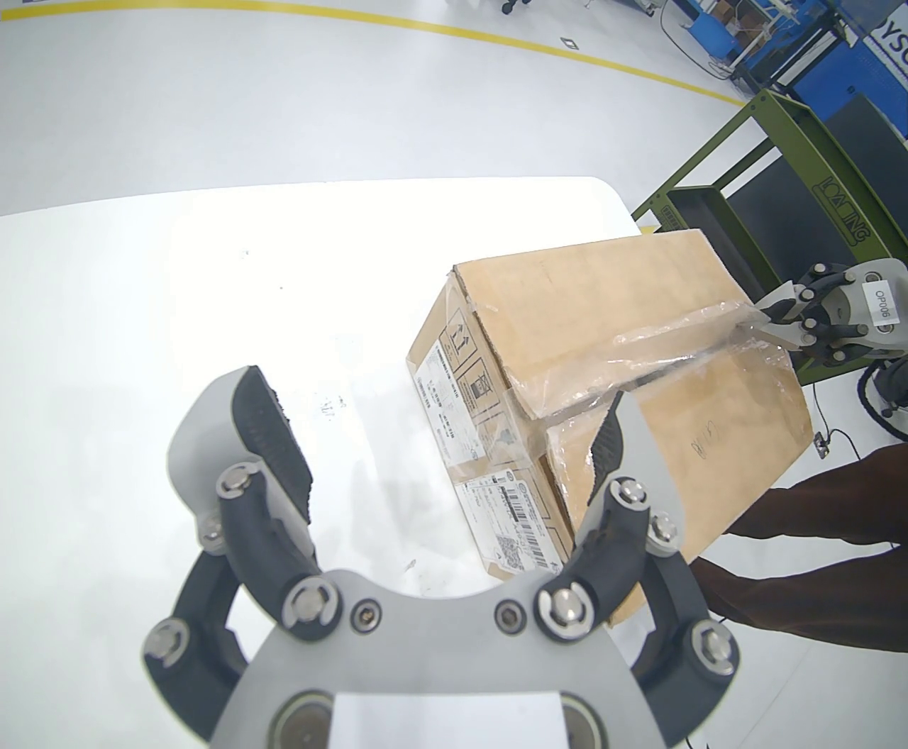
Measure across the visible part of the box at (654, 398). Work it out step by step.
True span ≈ 35.8 cm
Endpoints: (433, 432), (795, 377)
Span in the image = √((795 − 433)² + (432 − 377)²) = 366 px
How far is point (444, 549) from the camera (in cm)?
32.5
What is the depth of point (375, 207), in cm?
43.1
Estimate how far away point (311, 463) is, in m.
0.313
